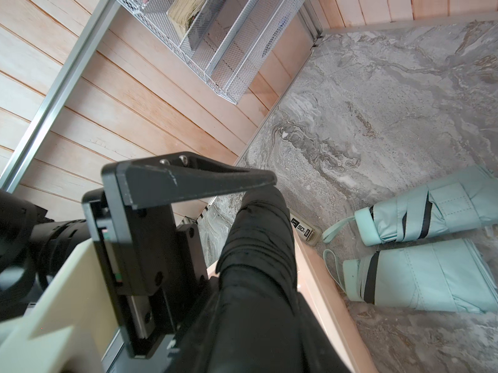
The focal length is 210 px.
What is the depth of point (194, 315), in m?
0.133
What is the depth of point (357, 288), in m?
0.305
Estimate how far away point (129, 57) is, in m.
0.499
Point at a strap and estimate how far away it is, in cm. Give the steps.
Location: (331, 232)
Edge pixels: (322, 241), (348, 217)
Size in pixels = sqrt((348 - 322)^2 + (241 - 217)^2) = 35 px
Actual size: about 6.4 cm
Depth = focal length * actual size / size in pixels = 210 * 6.4 / 35 = 38.4 cm
